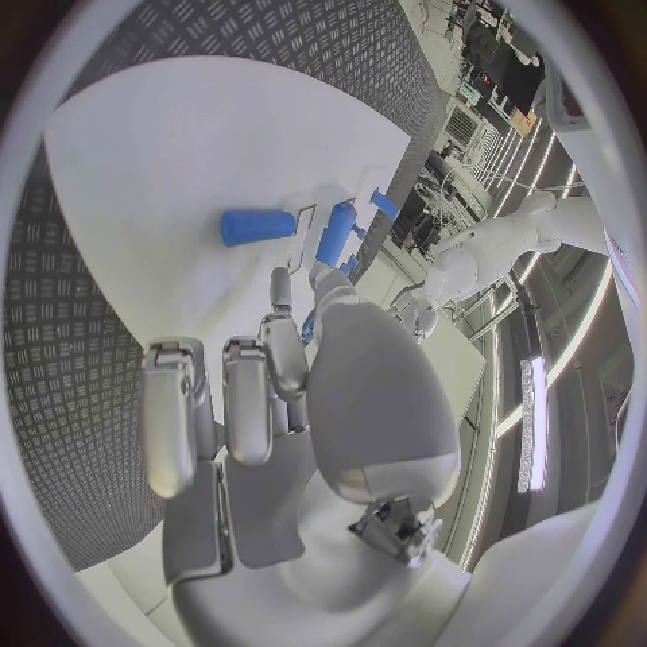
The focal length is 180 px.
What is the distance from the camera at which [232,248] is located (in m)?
0.103

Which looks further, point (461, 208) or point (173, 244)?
point (461, 208)

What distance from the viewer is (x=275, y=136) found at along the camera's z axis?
7.8 centimetres

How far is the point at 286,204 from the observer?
118 millimetres

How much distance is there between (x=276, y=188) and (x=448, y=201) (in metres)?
0.827

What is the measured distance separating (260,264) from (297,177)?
60 millimetres

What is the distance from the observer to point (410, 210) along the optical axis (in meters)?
1.474

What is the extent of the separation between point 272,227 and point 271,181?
0.076 feet

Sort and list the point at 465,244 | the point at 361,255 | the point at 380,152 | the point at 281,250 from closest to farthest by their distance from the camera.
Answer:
the point at 281,250 < the point at 380,152 < the point at 465,244 < the point at 361,255

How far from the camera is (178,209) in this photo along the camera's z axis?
6.1cm

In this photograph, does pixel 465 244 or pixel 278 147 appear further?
pixel 465 244

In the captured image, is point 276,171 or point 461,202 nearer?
point 276,171

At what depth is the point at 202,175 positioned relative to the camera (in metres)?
0.062

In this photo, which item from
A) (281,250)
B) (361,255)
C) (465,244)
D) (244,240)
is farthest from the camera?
(361,255)

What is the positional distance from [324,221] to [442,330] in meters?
1.440

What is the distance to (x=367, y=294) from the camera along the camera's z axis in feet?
4.255

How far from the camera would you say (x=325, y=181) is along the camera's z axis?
0.448 feet

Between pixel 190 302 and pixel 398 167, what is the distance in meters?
0.365

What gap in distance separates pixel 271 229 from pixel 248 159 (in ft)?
0.120

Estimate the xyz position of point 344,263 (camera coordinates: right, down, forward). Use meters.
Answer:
(0.052, -0.089, 0.336)

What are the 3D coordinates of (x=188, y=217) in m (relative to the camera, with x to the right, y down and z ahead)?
(-0.061, -0.039, 0.068)

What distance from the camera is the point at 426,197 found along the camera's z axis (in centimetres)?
143.5

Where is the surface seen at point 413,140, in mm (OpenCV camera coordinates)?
(178, -269, 244)
